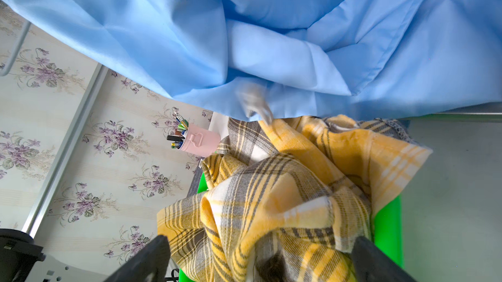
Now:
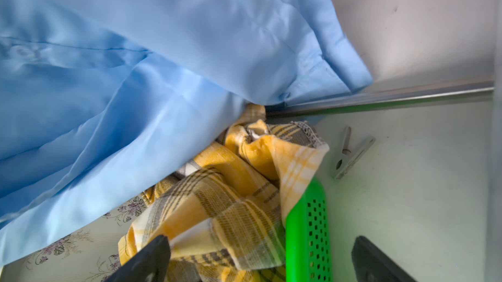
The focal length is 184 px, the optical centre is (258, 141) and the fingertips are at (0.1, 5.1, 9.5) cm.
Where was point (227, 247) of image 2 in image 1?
[335, 226]
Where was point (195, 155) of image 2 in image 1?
[275, 138]
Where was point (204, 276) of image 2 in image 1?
[288, 252]
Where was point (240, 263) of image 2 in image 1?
[342, 242]
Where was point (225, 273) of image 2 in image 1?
[310, 252]
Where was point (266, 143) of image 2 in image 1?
[357, 137]
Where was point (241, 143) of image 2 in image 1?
[321, 134]
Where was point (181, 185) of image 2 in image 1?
[264, 165]
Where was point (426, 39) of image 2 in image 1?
out of view
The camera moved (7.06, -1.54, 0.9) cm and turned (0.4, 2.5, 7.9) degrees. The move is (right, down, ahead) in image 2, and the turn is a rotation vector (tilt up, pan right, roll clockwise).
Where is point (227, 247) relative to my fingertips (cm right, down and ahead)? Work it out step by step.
Same point in image 1: (335, 226)
Lens distortion: small
Without the rotation = (335, 226) rotated by (-0.4, -2.5, -7.9) degrees = (337, 215)
Shift in x = 337 - 227 = 110 px
Pixels from centre = 337 - 258 = 79 px
Depth = (focal length × move right - pixels from centre × move ahead) / shift = (184 × 7.06 - 79 × 0.9) / 110 = (1299.04 - 71.1) / 110 = 1227.94 / 110 = 11.2 cm
Right of the camera ≈ -1.9 cm
Down from the camera ≈ 6.0 cm
Offset = (right, down, depth) - fingertips = (-1.9, 6.0, 11.2) - (0.1, 5.1, 9.5) = (-2.0, 0.9, 1.7) cm
Between the fingers? maybe
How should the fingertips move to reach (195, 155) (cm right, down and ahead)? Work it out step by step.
Same point in image 1: (275, 138)
Lens distortion: small
Without the rotation = (275, 138) rotated by (-0.4, -2.5, -7.9) degrees = (266, 138)
Shift in x = 266 - 195 = 71 px
Pixels from centre = 266 - 258 = 8 px
Depth = (focal length × move right - pixels from centre × move ahead) / shift = (184 × 7.06 - 8 × 0.9) / 71 = (1299.04 - 7.2) / 71 = 1291.84 / 71 = 18.2 cm
Right of the camera = (x - centre x) × depth / focal length = (195 - 258) × 18.2 / 184 = -6.2 cm
Down from the camera = (y - centre y) × depth / focal length = (155 - 141) × 18.2 / 184 = 1.4 cm
Offset = (right, down, depth) - fingertips = (-6.2, 1.4, 18.2) - (0.1, 5.1, 9.5) = (-6.3, -3.7, 8.7) cm
Between the fingers? no
